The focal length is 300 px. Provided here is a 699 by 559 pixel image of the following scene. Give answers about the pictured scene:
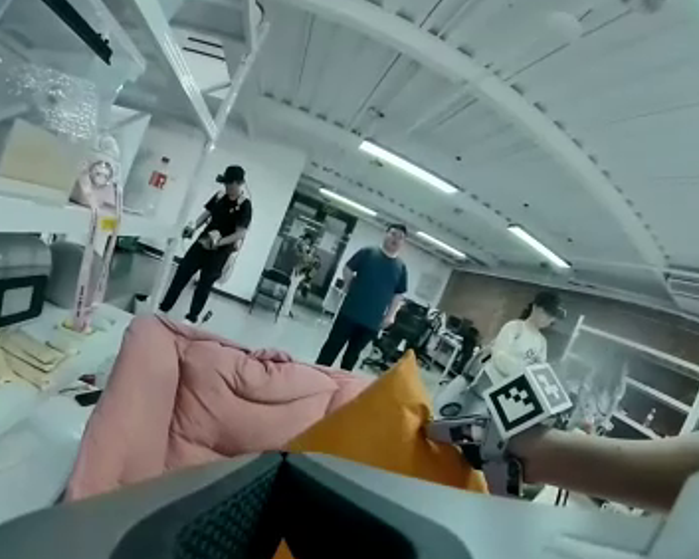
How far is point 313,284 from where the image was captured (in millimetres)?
5242

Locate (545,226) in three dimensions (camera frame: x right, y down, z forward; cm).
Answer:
(279.7, -76.4, 405.8)

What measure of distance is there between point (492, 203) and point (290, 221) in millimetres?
3130

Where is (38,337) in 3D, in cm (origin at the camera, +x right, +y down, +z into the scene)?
(-81.0, 14.2, 51.2)

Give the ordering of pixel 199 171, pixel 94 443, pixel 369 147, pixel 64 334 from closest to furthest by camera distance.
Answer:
pixel 94 443
pixel 64 334
pixel 199 171
pixel 369 147

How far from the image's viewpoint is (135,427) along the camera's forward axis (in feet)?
1.260

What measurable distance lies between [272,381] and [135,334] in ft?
1.008

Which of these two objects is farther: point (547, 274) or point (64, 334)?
point (547, 274)

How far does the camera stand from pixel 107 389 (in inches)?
14.80

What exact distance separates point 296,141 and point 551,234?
407.7 cm

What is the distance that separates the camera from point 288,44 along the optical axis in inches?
92.98

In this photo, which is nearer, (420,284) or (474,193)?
(474,193)

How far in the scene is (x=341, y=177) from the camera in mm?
5098

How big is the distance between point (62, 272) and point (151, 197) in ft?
1.451

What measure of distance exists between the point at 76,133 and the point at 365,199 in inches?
200.69

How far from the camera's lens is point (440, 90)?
243.4 centimetres

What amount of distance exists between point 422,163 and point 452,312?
9.832 ft

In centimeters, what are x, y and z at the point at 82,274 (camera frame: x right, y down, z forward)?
(-56.1, -2.3, 47.6)

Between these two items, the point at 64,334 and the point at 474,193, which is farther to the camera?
the point at 474,193

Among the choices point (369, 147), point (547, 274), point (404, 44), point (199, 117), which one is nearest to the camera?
point (199, 117)

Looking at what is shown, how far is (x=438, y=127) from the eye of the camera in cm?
303.6

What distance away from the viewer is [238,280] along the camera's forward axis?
15.270 ft

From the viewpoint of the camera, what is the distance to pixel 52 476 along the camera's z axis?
0.498 meters
